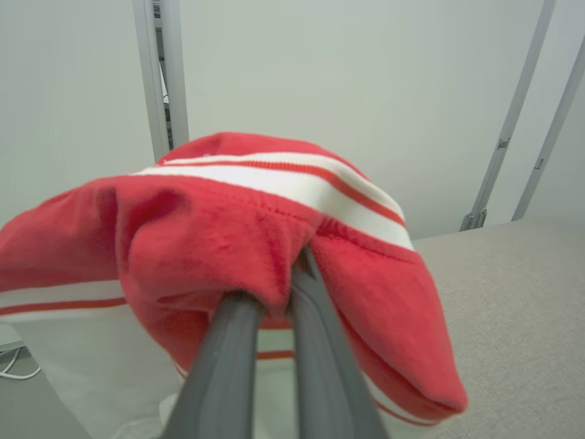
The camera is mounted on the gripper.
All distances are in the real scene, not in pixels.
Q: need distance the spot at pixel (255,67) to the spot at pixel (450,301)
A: 55.9 centimeters
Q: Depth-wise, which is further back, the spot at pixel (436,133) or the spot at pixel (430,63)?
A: the spot at pixel (436,133)
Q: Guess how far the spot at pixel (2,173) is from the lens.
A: 50.2 centimeters
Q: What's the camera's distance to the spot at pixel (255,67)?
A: 60.7 centimeters
